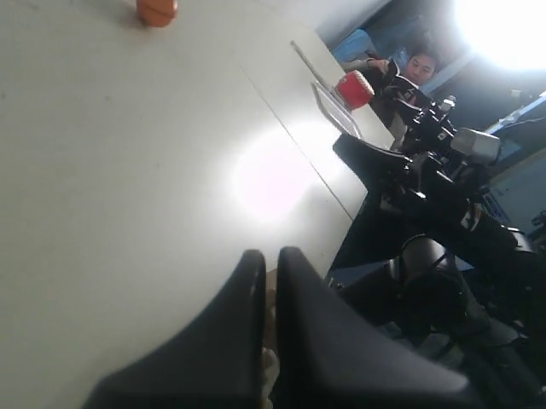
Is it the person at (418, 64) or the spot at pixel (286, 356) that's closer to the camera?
It looks like the spot at pixel (286, 356) is nearer.
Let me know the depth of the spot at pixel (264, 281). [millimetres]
It's roughly 96 mm from the lens.
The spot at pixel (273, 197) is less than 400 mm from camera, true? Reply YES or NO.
NO.
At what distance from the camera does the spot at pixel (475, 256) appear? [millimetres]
446 mm or so.
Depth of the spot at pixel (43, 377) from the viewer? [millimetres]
Close to 265 mm.
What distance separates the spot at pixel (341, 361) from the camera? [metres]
I'd estimate 0.062 m.
